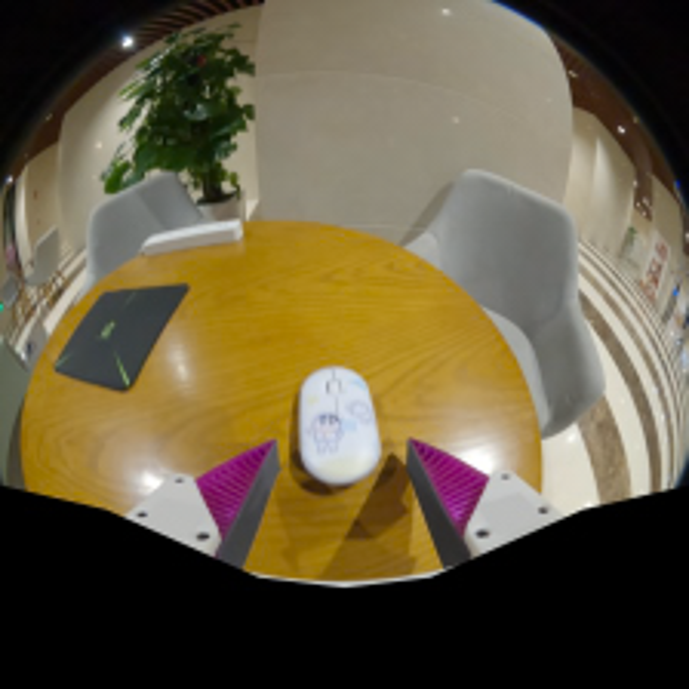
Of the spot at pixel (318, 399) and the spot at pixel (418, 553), the spot at pixel (418, 553) is lower.
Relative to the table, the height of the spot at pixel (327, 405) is 2.8 centimetres.
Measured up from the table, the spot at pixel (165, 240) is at 2.4 centimetres.
